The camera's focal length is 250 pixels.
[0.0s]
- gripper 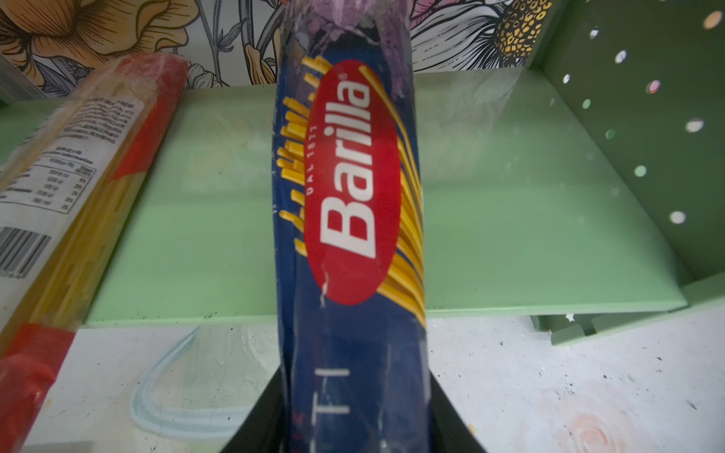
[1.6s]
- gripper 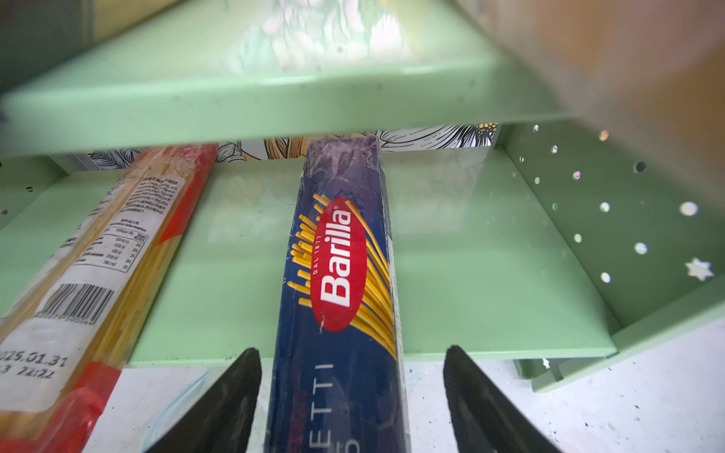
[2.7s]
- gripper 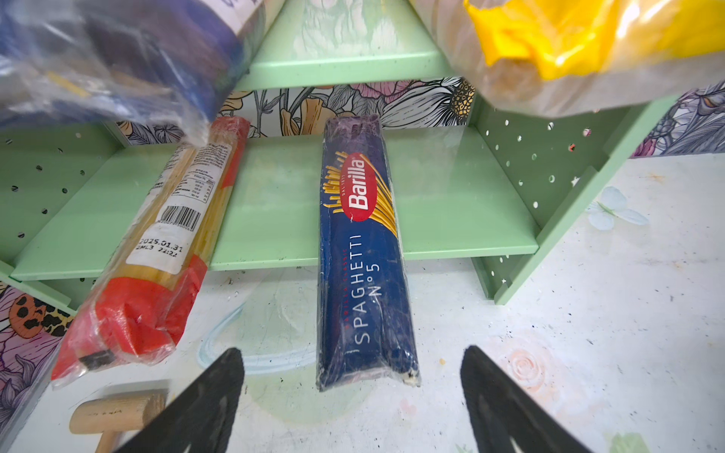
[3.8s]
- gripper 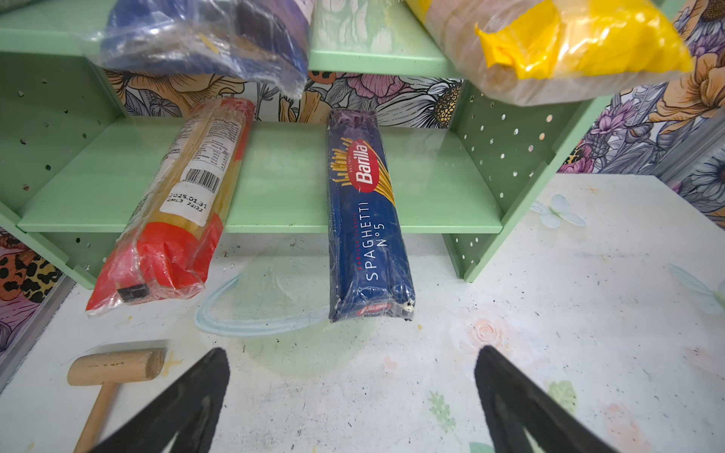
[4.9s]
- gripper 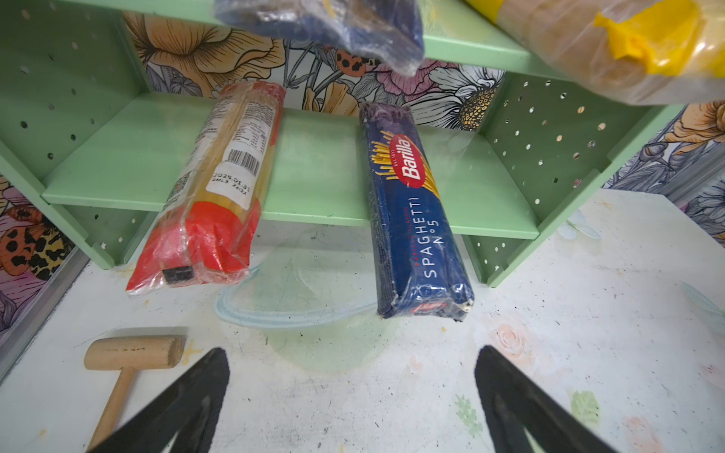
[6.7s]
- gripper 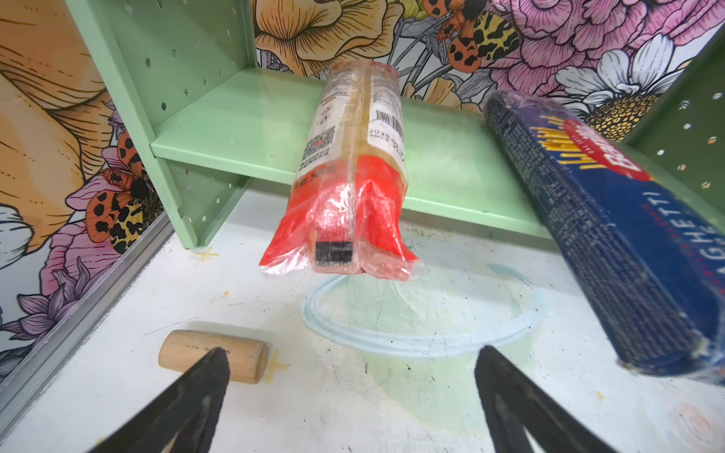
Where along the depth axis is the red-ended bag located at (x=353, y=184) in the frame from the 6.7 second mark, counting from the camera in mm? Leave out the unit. 114
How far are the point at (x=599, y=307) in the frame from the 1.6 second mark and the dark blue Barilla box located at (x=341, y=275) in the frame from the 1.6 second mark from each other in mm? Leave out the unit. 166
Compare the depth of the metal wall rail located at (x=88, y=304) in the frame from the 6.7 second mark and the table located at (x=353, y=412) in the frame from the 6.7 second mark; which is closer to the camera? table
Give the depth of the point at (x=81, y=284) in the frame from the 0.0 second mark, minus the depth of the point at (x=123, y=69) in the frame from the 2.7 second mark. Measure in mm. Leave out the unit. 58
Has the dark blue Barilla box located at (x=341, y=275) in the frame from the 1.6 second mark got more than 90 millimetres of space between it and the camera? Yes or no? Yes
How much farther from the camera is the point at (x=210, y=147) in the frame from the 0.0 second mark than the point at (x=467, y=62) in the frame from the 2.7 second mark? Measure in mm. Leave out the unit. 107
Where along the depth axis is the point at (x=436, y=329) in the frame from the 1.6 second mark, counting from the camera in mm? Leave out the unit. 159
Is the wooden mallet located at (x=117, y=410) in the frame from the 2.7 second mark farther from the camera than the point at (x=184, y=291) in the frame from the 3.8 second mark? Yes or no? Yes
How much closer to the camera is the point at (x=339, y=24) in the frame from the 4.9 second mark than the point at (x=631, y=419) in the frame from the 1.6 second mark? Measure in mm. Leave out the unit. 124
